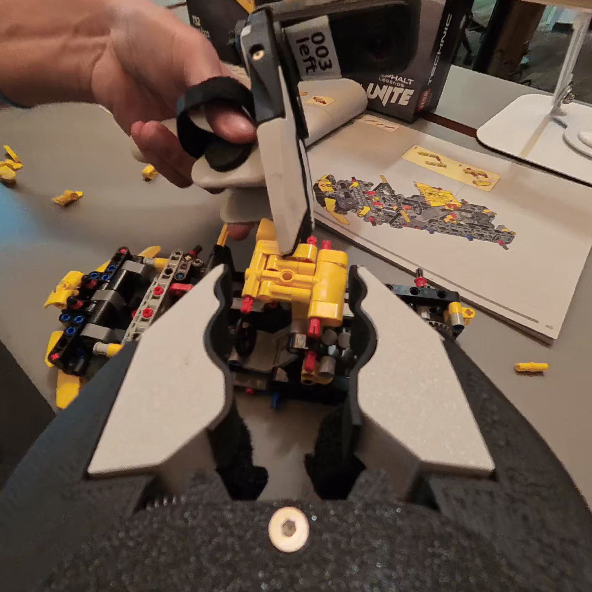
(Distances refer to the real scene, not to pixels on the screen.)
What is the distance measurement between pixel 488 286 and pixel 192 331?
21.6cm

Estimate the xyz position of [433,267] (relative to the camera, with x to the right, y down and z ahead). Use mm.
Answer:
(102, -20, 244)

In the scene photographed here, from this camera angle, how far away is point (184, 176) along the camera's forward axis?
225 millimetres

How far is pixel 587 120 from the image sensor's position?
374 millimetres

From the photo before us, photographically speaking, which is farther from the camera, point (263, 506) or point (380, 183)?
point (380, 183)

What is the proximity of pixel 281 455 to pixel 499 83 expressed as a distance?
546 millimetres

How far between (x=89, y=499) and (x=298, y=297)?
0.345 ft

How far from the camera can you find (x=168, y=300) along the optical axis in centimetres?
19.8

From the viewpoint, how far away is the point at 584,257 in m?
0.250

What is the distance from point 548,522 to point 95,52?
11.50 inches

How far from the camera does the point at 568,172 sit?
1.039 ft

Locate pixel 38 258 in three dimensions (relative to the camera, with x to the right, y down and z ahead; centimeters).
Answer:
(-19.8, -2.7, 25.3)

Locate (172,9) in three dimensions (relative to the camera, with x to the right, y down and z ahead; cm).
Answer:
(-25.2, -57.8, 68.2)

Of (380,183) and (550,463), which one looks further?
(380,183)

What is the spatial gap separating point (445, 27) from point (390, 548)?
42.5cm

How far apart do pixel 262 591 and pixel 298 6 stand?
0.279 meters

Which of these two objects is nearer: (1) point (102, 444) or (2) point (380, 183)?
(1) point (102, 444)

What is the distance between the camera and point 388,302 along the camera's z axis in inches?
4.24

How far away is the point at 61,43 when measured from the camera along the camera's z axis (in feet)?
0.677

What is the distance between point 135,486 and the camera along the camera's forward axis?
0.058m

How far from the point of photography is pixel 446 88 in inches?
17.52
